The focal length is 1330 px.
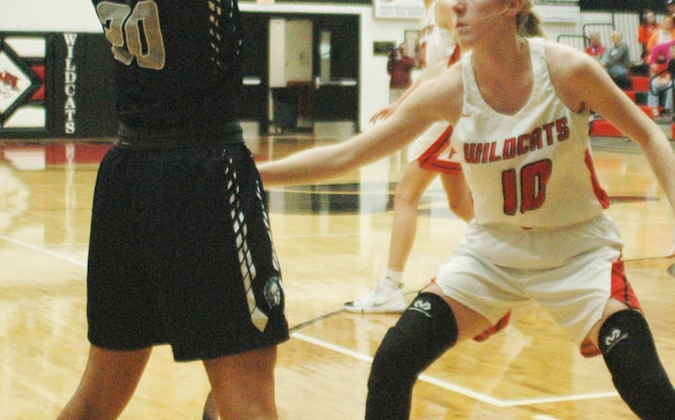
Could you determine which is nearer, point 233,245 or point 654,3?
point 233,245

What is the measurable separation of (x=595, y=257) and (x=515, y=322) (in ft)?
9.14

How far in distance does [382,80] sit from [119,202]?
19964mm

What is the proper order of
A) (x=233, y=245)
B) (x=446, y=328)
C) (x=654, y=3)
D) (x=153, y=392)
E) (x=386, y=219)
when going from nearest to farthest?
(x=233, y=245) → (x=446, y=328) → (x=153, y=392) → (x=386, y=219) → (x=654, y=3)

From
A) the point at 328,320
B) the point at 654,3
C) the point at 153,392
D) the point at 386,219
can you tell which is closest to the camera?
the point at 153,392

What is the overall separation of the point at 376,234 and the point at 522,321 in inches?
128

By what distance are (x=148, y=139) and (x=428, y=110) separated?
3.53 ft

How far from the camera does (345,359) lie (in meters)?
5.20

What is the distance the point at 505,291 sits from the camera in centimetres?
324

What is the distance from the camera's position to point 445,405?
448cm

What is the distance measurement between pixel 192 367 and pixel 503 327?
170 cm

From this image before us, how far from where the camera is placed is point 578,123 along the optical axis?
10.5 feet

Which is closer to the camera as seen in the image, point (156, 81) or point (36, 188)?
point (156, 81)

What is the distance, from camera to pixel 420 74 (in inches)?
248

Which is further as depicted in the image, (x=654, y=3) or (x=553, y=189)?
(x=654, y=3)

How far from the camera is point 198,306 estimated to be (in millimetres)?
2331

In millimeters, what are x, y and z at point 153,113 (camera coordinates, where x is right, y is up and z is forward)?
(-328, 172, 2373)

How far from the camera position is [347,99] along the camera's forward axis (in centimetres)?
2234

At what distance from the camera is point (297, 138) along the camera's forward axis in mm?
20569

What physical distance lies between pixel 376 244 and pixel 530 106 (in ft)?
17.8

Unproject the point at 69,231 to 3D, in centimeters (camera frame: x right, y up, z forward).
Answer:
(-183, -14, 920)

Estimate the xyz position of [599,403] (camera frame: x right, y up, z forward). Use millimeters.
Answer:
(886, -652, 4526)

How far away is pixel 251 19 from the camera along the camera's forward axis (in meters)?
22.5
